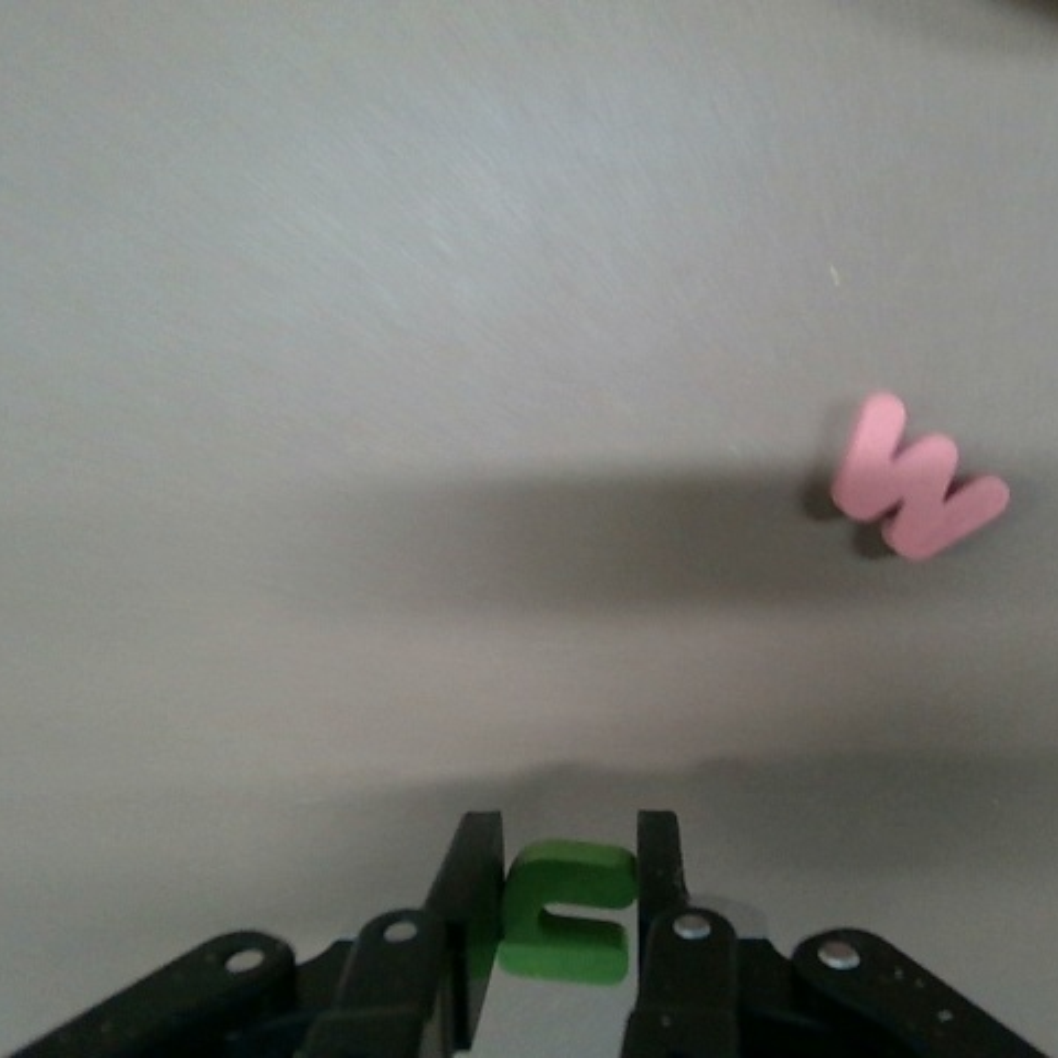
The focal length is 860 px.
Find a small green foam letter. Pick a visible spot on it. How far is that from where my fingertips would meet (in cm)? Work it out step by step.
Where the fingertips would meet: at (566, 861), depth ≈ 16.4 cm
Small green foam letter: at (565, 909), depth ≈ 15.5 cm
Forward = object depth − fingertip depth = 15.5 − 16.4 = -0.9 cm
Right of the fingertips ≈ 0.0 cm
Down from the fingertips ≈ 0.5 cm
Total distance = √(forward² + right² + down²) = √((-0.9)² + 0.0² + 0.5²) = 1.0 cm
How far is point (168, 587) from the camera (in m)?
0.188
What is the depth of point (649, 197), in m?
0.171
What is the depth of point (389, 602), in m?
0.188
